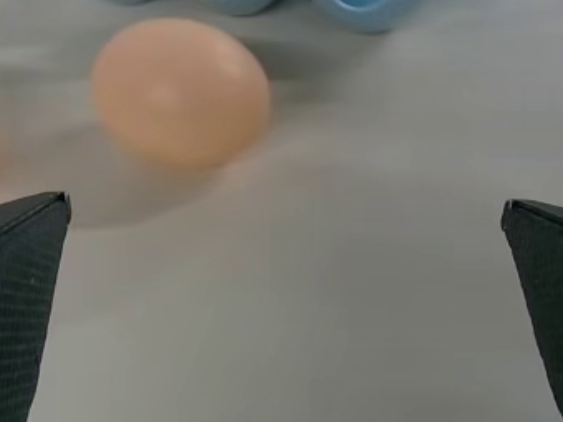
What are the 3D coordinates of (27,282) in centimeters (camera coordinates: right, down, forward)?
(-3.3, 0.9, 8.2)

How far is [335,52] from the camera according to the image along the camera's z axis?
227 mm

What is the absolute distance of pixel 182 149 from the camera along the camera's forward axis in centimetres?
16.7

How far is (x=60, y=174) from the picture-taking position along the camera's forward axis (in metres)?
0.186

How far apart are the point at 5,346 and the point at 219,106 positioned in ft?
0.331

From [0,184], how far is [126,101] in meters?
0.050

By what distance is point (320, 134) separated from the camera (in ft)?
0.642

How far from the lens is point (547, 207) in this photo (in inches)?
3.96

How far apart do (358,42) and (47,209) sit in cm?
16.1

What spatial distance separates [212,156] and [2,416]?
10.6 cm

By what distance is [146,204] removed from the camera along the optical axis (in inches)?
7.01

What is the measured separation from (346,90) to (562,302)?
13.3 cm

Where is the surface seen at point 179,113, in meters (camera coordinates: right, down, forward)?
(-0.026, -0.025, 0.162)

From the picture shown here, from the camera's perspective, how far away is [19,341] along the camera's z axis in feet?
0.257

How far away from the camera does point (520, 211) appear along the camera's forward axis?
0.345 feet

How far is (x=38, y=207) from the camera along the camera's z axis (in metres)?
0.090

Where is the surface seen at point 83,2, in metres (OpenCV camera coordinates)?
(-0.078, -0.083, 0.249)

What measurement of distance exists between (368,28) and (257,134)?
0.231 feet
